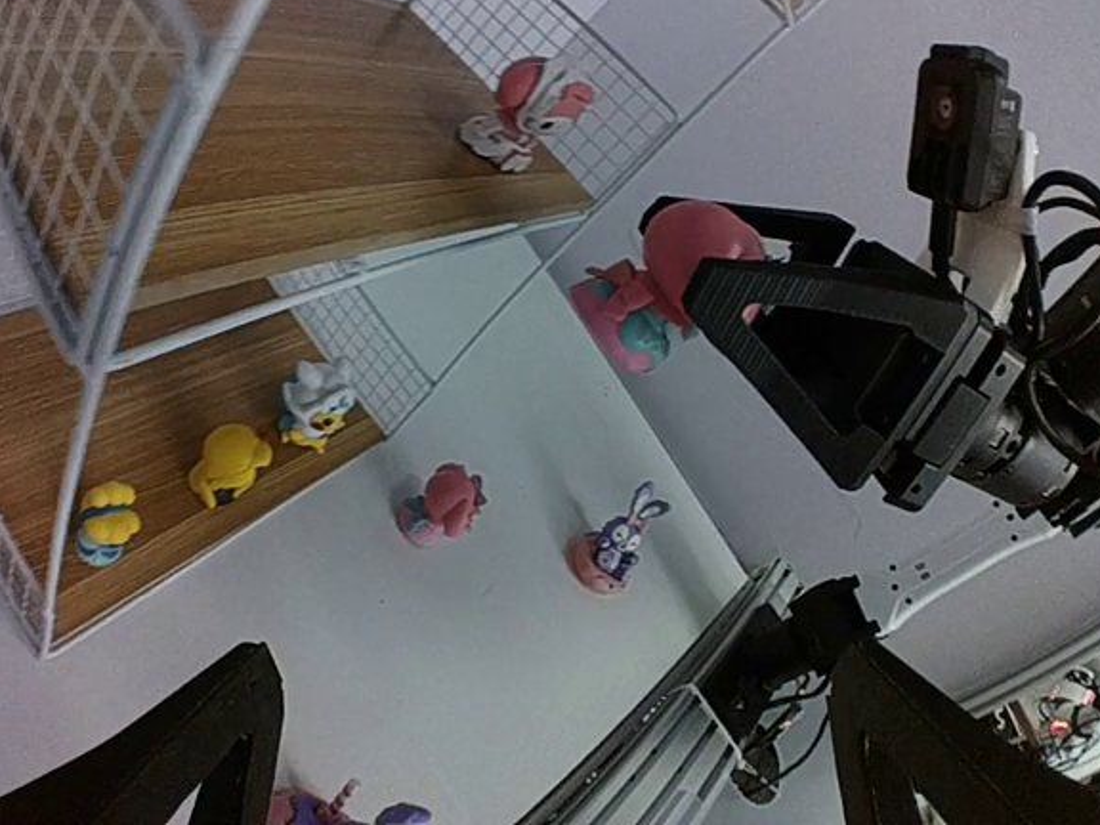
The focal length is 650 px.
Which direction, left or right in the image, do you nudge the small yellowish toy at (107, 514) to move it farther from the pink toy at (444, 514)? left
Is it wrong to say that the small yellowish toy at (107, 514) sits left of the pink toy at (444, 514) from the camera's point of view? no
